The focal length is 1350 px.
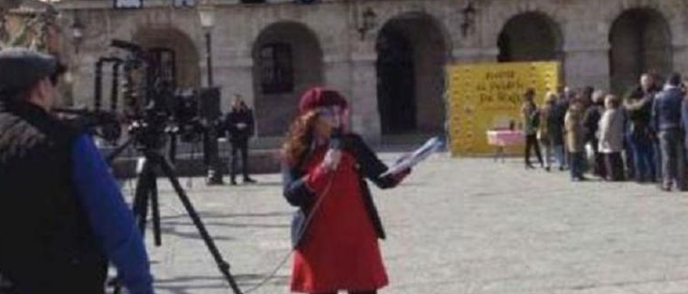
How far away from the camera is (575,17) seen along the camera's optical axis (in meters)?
40.2

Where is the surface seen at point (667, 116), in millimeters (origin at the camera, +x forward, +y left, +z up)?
(18047, -4331, 405)

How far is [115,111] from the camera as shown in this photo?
393 inches

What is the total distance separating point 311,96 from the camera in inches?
267

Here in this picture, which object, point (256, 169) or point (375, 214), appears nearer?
point (375, 214)

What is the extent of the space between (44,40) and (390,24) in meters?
11.3

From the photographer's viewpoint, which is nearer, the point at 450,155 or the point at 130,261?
the point at 130,261

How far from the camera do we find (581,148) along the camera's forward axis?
22.4m

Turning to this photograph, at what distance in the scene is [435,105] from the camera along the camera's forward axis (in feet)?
140

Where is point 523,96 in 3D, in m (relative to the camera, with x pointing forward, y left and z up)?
(30.17, -4.01, 1.14)

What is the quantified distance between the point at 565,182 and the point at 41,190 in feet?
60.6

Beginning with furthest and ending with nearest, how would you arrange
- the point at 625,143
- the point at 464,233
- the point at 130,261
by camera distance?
1. the point at 625,143
2. the point at 464,233
3. the point at 130,261

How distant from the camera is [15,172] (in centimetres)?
423

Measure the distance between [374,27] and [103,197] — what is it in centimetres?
3481

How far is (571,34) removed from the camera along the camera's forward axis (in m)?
40.2

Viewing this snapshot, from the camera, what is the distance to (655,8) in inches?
1614

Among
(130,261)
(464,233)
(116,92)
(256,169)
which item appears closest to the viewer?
(130,261)

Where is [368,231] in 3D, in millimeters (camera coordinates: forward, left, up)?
(6802, -125, -425)

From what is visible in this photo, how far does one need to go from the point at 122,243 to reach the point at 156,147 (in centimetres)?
324

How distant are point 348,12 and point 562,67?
21.9 feet

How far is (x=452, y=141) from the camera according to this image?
102ft

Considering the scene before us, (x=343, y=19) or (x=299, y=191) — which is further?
(x=343, y=19)

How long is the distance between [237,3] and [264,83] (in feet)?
12.9
